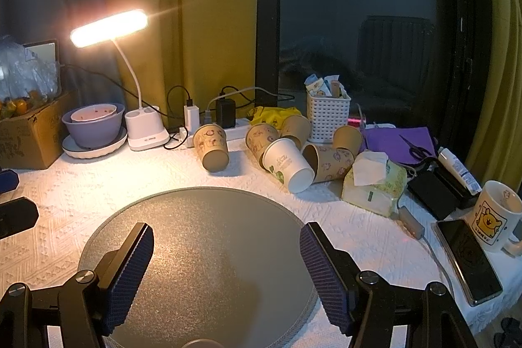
**Question:** Quick check: how far is the white basket at x=328, y=114 from the cardboard box at x=23, y=139?
(A) 71.7 cm (B) 33.5 cm
**Answer:** A

**Question:** Quick check: how far is the brown cup at x=212, y=146 from the tissue pack at x=373, y=183?
(A) 11.8 cm (B) 18.6 cm (C) 46.0 cm (D) 29.2 cm
**Answer:** D

**Question:** Distance from camera: which is greater, the lit desk lamp or the brown cup?
(A) the lit desk lamp (B) the brown cup
**Answer:** A

